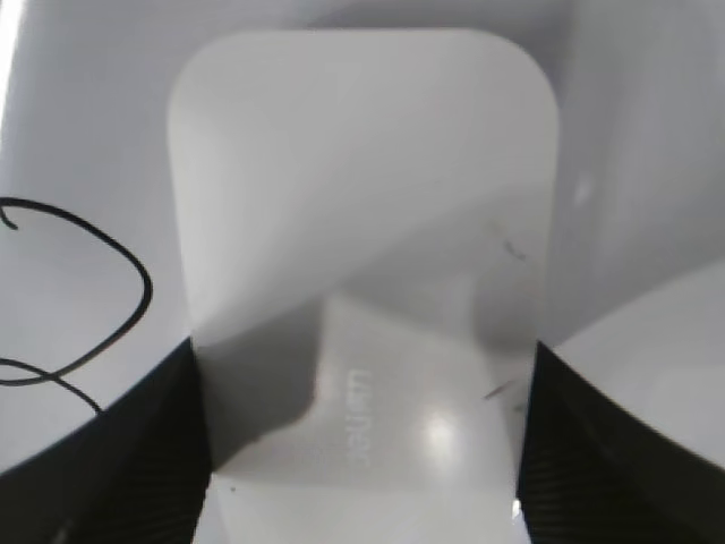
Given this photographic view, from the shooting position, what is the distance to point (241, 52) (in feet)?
0.271

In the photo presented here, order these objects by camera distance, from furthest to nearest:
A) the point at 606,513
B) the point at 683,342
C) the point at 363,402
the point at 683,342
the point at 363,402
the point at 606,513

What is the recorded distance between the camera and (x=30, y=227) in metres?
0.130

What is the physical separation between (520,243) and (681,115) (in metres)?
0.048

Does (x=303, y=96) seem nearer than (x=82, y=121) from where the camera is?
Yes

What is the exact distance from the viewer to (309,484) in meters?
0.105

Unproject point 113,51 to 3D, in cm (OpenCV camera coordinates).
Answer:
(-5.0, -3.9, 11.1)

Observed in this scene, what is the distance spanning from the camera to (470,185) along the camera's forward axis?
0.085 metres

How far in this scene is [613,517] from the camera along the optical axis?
74mm

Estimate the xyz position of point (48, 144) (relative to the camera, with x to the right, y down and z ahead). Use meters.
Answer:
(-0.068, -0.023, 0.121)

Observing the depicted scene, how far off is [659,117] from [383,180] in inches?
2.38

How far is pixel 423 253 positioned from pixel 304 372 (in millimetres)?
30

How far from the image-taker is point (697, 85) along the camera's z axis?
4.15 inches

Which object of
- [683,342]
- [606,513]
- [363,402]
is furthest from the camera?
[683,342]

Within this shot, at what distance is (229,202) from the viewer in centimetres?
8.9

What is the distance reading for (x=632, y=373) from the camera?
0.134m

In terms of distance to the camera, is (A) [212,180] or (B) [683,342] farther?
(B) [683,342]

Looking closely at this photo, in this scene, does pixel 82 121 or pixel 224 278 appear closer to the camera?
pixel 224 278

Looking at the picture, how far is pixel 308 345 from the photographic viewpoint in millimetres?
96

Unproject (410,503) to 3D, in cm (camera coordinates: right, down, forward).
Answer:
(0.9, 4.7, 10.5)

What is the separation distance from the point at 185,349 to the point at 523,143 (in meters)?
0.069

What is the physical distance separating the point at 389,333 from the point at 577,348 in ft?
0.200

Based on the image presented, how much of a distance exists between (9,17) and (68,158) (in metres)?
0.029
